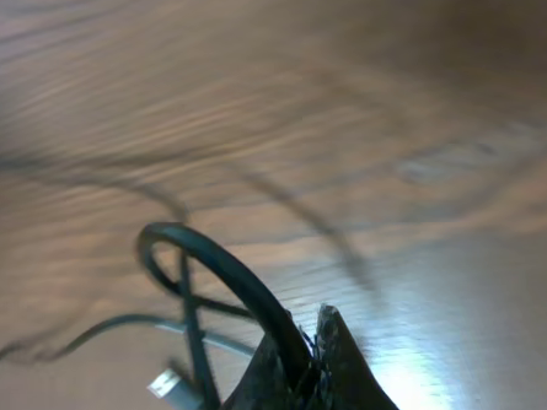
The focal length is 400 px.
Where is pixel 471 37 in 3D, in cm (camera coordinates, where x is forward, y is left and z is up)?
(20.0, -10.3, 8.7)

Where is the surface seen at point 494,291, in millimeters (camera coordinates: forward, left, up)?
(205, -118, -46)

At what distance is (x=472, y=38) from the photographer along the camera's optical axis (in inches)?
7.88

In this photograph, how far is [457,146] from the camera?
20.6cm

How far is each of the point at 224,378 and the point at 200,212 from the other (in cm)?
11.2

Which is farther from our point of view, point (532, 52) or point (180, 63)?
point (180, 63)

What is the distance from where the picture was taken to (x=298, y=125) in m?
0.237

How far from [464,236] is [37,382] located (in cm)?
33.8

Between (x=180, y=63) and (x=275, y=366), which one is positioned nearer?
(x=275, y=366)

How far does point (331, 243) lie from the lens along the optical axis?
0.235 m

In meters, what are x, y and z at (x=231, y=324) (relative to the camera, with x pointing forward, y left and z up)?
(0.263, 0.027, -0.078)

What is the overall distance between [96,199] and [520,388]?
0.292 m

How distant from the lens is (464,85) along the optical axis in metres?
0.203

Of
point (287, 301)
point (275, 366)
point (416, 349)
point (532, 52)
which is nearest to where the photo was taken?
point (275, 366)

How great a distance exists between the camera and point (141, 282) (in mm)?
285

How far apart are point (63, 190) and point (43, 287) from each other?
0.260 feet

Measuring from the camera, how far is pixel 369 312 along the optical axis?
0.230 meters

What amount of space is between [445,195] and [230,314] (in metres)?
0.152

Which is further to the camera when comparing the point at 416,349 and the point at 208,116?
the point at 208,116

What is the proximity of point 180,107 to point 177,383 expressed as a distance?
189 millimetres

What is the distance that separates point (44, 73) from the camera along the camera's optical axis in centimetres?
30.1

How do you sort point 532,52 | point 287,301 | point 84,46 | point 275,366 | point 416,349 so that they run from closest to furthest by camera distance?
1. point 275,366
2. point 532,52
3. point 416,349
4. point 287,301
5. point 84,46

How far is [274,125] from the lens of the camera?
0.793ft
